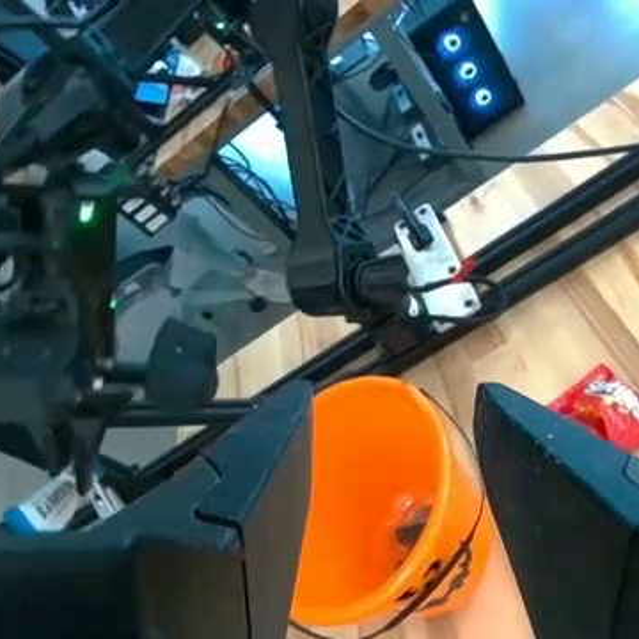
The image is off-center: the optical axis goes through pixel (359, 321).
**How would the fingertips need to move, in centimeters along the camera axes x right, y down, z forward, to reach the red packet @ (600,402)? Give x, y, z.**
(17.0, 4.5, 31.5)

